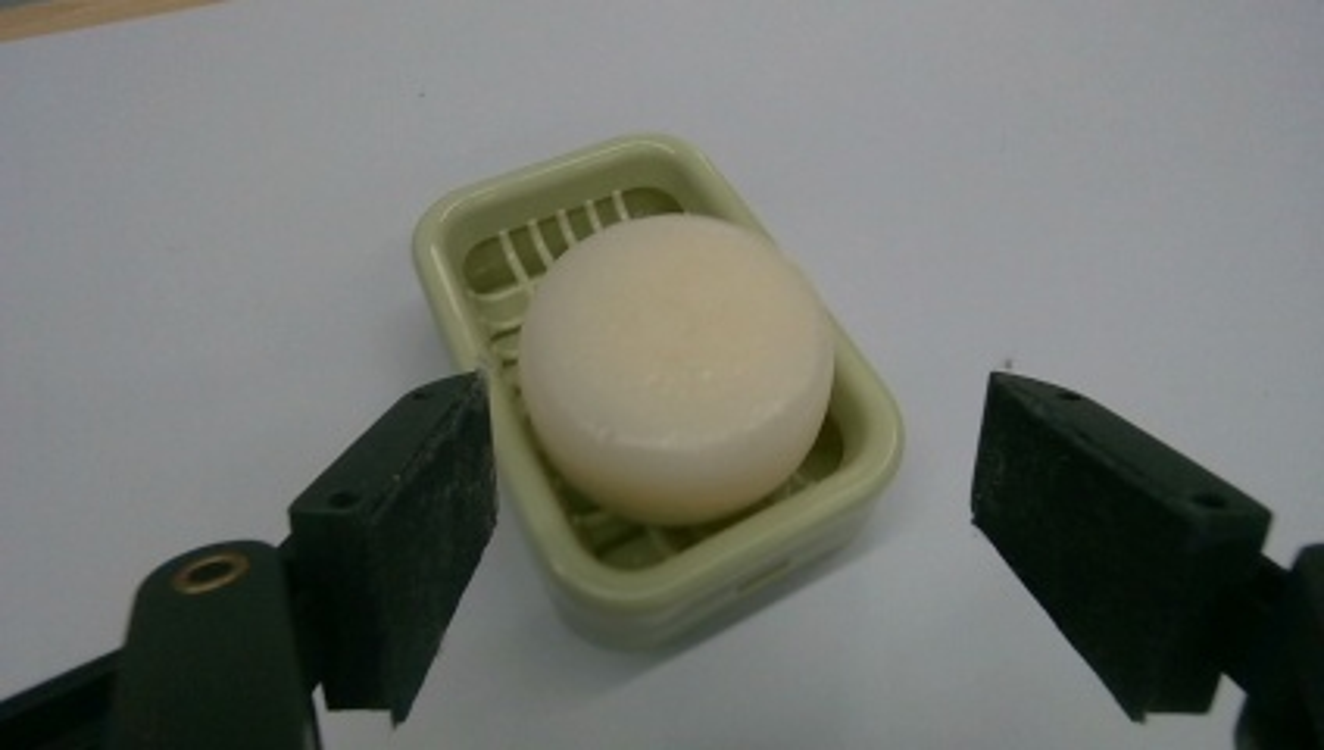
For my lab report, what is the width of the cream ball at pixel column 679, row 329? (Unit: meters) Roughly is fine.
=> 0.07 m wide.
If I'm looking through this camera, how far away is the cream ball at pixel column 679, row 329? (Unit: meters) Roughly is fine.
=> 0.14 m or so.
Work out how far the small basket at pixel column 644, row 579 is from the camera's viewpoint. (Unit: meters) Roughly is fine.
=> The small basket at pixel column 644, row 579 sits about 0.13 m away.
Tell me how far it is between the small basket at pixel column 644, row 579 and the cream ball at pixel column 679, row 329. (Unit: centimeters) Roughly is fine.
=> About 5 cm.
